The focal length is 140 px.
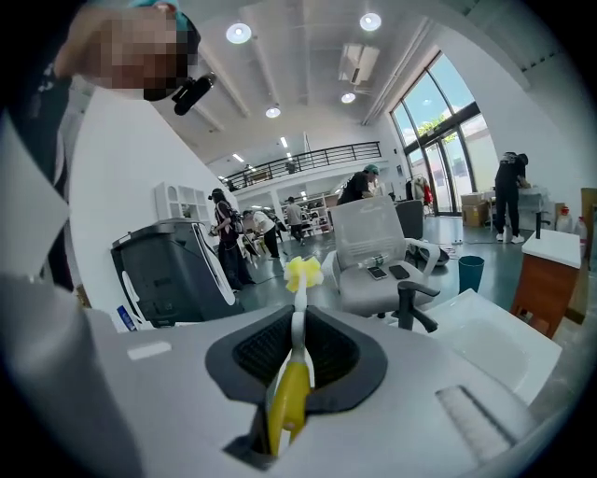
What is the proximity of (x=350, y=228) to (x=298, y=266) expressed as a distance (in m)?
0.83

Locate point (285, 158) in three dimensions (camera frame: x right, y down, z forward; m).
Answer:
(-0.652, -3.335, 5.474)

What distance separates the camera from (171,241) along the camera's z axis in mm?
644

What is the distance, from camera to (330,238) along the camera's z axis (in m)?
4.59

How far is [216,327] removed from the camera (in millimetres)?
63

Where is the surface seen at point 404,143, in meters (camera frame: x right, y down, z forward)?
(3.713, -3.384, 3.833)

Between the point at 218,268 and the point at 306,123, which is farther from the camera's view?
the point at 306,123

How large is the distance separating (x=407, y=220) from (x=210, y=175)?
4038mm

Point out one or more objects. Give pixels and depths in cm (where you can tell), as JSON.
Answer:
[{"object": "brush", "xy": [291, 393]}, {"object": "dark bin", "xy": [172, 265], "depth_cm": 63.1}, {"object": "black faucet", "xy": [410, 305], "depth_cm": 26.5}, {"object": "grey office chair", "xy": [379, 251], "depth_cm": 85.9}]

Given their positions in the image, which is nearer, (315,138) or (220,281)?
(220,281)

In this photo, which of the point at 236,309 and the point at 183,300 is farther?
the point at 236,309

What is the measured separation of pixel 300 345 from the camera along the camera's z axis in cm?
8.9

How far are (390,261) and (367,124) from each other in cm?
695.3

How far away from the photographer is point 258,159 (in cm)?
569.2

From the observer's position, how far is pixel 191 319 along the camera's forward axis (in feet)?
2.11

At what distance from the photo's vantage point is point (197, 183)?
2.50 meters

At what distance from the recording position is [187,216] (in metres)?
1.96

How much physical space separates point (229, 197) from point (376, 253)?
13.654 feet
